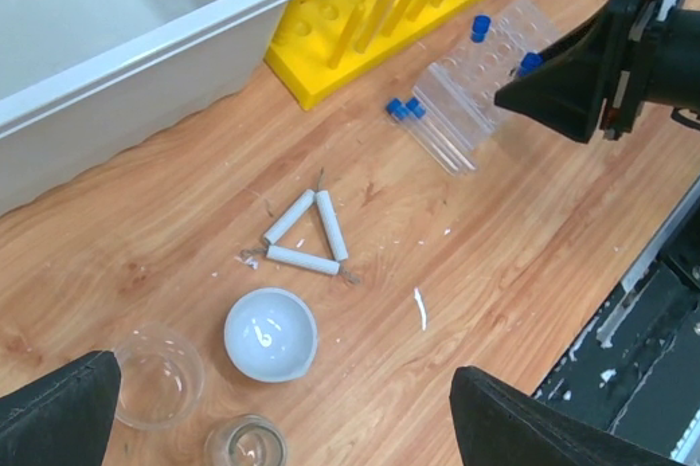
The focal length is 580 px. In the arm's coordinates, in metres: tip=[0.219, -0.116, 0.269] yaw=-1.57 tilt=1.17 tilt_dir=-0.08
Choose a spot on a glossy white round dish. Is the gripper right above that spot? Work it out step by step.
Glossy white round dish: at (269, 336)
Spot straight below the gripper: (213, 429)
Error right in the picture ~ 0.035 m
Error up in the picture ~ 0.065 m
Picture right, in the arm's axes = (cos(yaw), sin(yaw)) = (cos(-1.57), sin(-1.57)) = (0.001, -1.000)
Picture up, in the arm's axes = (-sin(yaw), cos(yaw)) = (1.000, 0.001)
Move = error right * picture right + error up * picture up = 0.035 * (0.001, -1.000) + 0.065 * (1.000, 0.001) = (0.065, -0.035) m
Goal = tip + move = (0.219, -0.116) + (0.065, -0.035) = (0.284, -0.151) m
Length of the move = sqrt(0.065**2 + (-0.035)**2) = 0.074 m
Lined up (within 0.02 m)? 0.074 >= 0.02, so no
